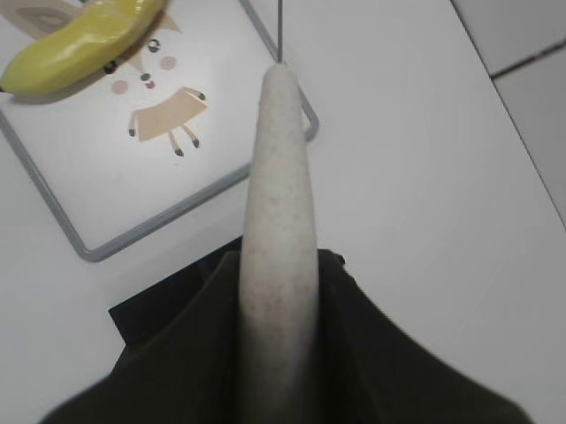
What's the camera depth reading for the spot at pixel [510, 360], in inches? Round it. Return JSON. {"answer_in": 16}
Which is the far one, the spot at pixel [512, 388] or the spot at pixel [4, 170]? Return JSON. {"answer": "spot at pixel [512, 388]"}
What is the depth value of the spot at pixel [209, 15], in inches? Round it. Return JSON. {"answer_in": 14}
Depth comparison between the spot at pixel [88, 140] and the spot at pixel [499, 200]: which is farther? Return JSON. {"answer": "spot at pixel [499, 200]"}
What's the as-the-crow-flies distance from the spot at pixel [510, 360] to the spot at pixel [4, 170], in inches? Round it. Return JSON. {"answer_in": 18}
